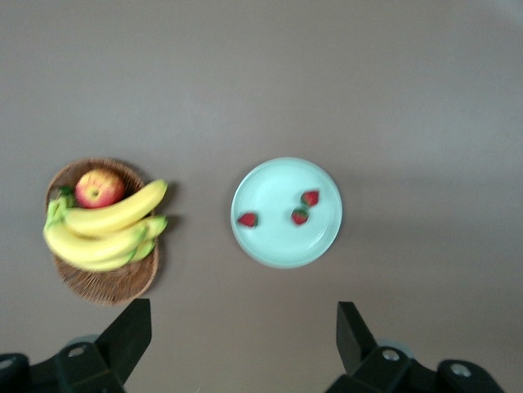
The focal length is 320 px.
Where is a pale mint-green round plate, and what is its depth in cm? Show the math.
Location: (270, 191)
Edge pixels: (261, 263), (311, 163)
Span in pixels = sqrt((311 - 261)**2 + (263 - 163)**2) = 112 px
Real span ~ 20.3 cm
Distance = focal length * real span / span in pixels = 320 * 20.3 / 112 = 58.0 cm
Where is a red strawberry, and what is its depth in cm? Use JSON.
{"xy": [249, 219], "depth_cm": 57.5}
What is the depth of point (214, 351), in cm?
64.8
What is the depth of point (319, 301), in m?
0.62
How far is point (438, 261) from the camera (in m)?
0.60
